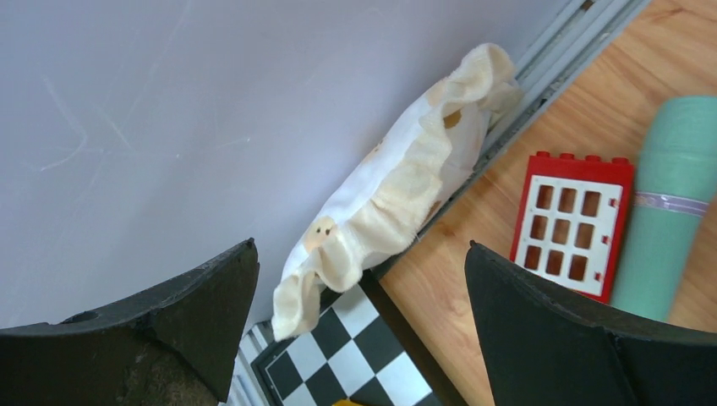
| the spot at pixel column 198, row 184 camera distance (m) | 0.22 |
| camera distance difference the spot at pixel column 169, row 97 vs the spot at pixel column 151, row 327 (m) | 0.10 |
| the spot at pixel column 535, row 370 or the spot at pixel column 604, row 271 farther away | spot at pixel column 604, row 271 |
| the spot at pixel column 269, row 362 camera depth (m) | 0.37 |
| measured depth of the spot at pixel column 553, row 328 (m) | 0.08 |
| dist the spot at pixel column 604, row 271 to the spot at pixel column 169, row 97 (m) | 0.27 |
